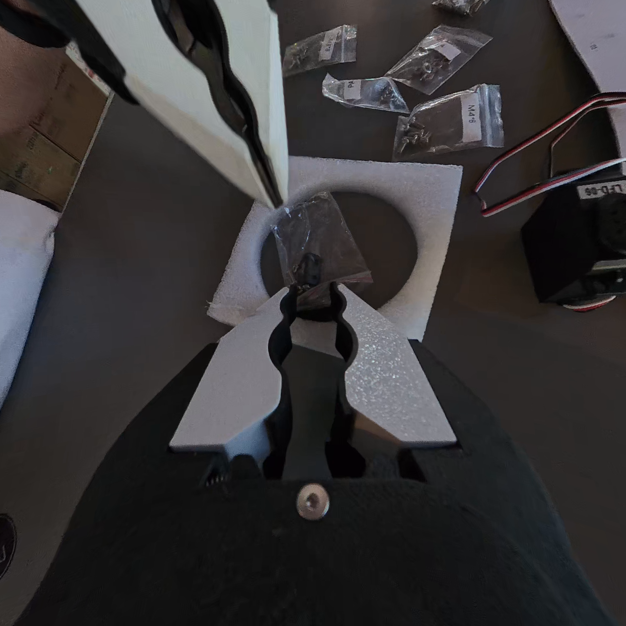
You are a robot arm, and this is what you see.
Judging by eye, pixel (412,73) is 189 mm from the camera.
Judging by eye, pixel (15,174) is 1825 mm from the camera.
Judging by eye, pixel (71,2) is 83 mm from the camera.
Judging by eye, pixel (596,344) is 117 mm from the camera.
